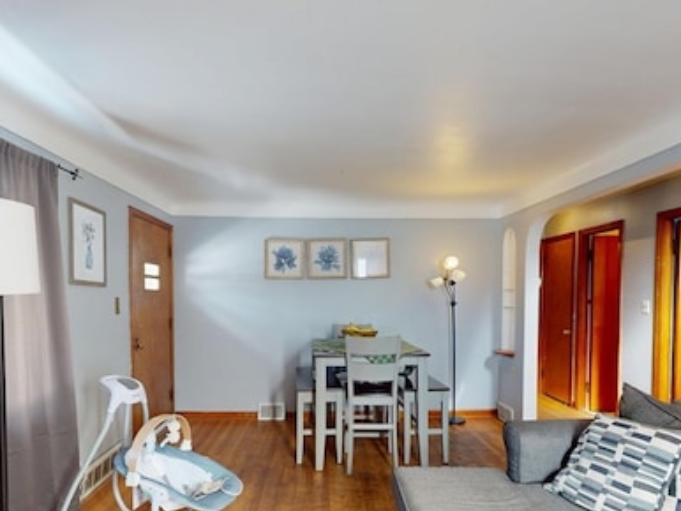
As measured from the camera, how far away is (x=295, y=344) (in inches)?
191

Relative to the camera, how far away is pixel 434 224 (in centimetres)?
505

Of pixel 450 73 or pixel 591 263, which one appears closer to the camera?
pixel 450 73

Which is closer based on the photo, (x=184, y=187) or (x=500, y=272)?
(x=184, y=187)

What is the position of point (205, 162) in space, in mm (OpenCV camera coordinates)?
(-977, -647, 3478)

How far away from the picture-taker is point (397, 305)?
497cm

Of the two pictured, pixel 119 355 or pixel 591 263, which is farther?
pixel 591 263

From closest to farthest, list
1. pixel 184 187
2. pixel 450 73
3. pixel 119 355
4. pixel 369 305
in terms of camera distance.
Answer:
pixel 450 73, pixel 119 355, pixel 184 187, pixel 369 305

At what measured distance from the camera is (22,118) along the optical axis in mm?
2461

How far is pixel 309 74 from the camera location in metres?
2.16

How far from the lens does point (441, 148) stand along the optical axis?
3195mm

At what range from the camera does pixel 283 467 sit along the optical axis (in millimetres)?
3389

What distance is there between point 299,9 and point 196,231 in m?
3.56

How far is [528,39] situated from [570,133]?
48.4 inches

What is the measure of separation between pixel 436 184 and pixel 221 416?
315cm

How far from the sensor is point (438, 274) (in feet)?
16.5

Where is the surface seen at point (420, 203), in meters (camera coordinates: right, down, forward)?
(0.82, -0.50, 4.91)

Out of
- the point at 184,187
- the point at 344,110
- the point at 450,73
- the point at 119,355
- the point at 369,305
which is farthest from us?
the point at 369,305

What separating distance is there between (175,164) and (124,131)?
0.66m

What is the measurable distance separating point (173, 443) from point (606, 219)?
14.3 ft

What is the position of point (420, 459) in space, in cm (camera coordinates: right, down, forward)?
(61, 156, 342)

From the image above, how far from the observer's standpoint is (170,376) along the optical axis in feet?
15.2

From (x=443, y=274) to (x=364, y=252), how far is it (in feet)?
2.87
